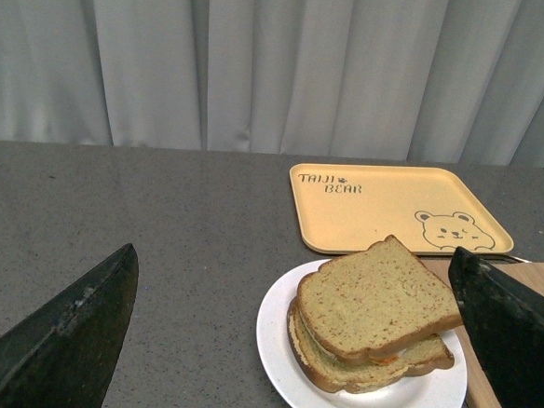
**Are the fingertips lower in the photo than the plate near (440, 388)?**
No.

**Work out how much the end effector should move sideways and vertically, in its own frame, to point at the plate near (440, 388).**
Right 15.4 cm / down 25.3 cm.

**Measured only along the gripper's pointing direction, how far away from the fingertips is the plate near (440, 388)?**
11.7 cm.

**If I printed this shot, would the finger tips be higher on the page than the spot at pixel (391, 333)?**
Yes.

